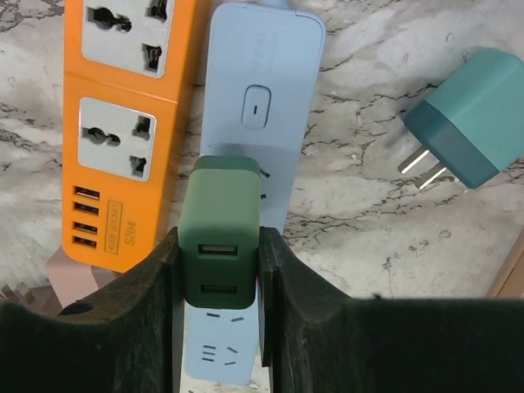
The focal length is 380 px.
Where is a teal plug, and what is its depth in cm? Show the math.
Location: (490, 112)
Opposite edges: (438, 87), (505, 168)
Size in pixels = √((505 − 438)² + (168 − 87)²) = 105 px
True size ≈ 4.4 cm
Depth = focal length × true size / size in pixels = 380 × 4.4 / 105 = 15.9 cm
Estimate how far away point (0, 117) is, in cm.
19.9
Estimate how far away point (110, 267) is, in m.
0.203
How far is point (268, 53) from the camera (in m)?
0.143
